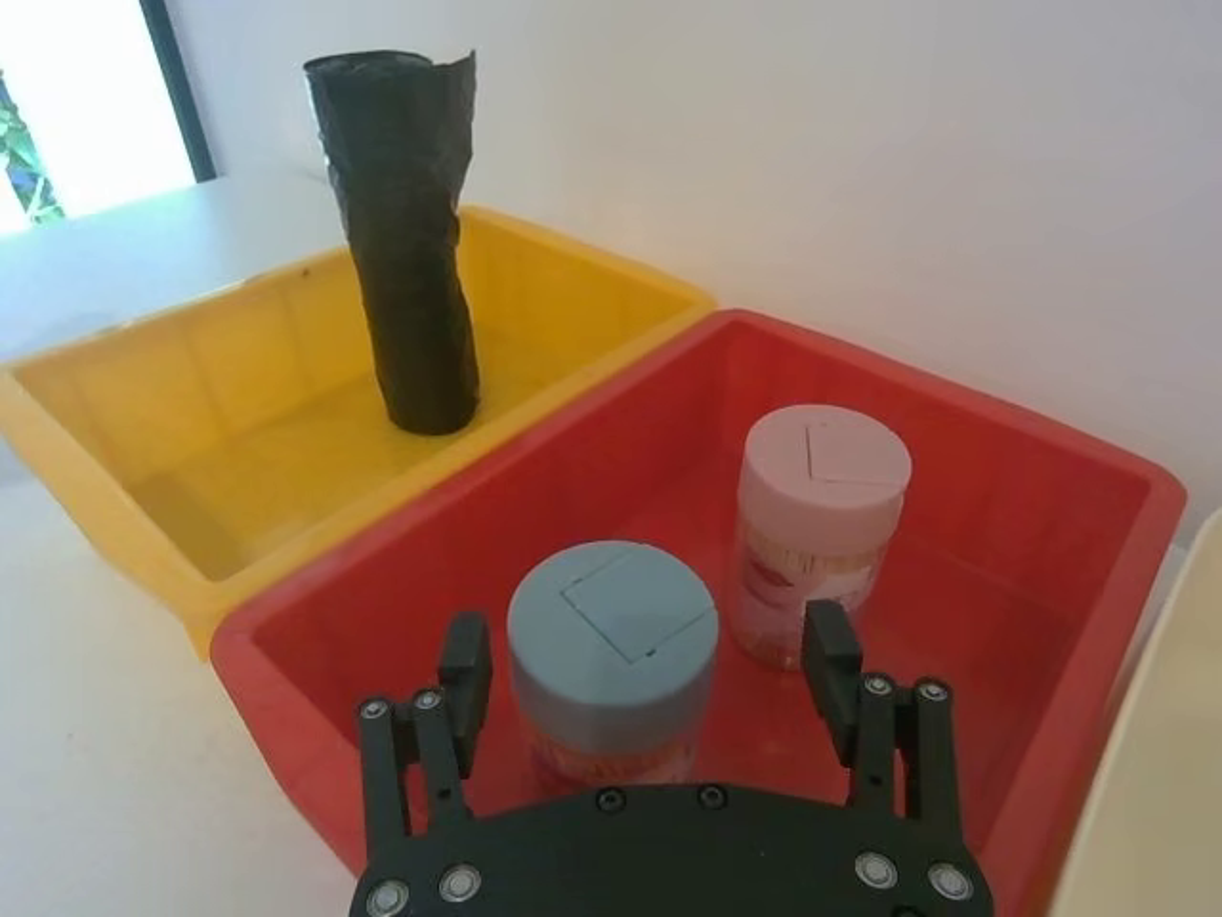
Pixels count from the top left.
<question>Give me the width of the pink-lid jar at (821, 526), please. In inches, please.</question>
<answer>Around 1.8 in</answer>
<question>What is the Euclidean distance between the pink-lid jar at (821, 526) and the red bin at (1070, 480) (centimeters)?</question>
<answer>Around 10.4 cm</answer>
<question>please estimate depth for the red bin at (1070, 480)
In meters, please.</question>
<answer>Around 0.254 m</answer>
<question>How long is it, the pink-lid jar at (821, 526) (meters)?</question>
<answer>Around 0.089 m</answer>
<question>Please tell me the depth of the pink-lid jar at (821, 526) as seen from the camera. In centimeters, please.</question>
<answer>Around 21.4 cm</answer>
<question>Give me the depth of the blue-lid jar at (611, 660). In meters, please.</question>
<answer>Around 0.167 m</answer>
